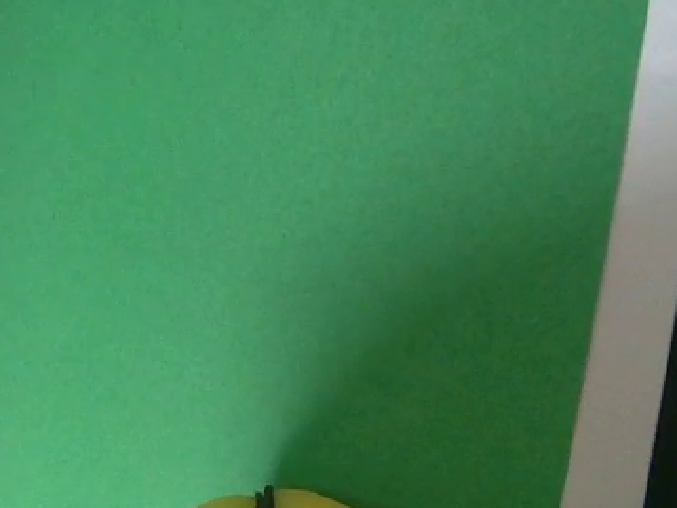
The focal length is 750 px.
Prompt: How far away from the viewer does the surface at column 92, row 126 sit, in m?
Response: Somewhere near 0.102 meters.

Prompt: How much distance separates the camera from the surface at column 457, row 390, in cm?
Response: I'd estimate 8.6 centimeters.

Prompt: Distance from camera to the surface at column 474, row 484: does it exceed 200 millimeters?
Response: no

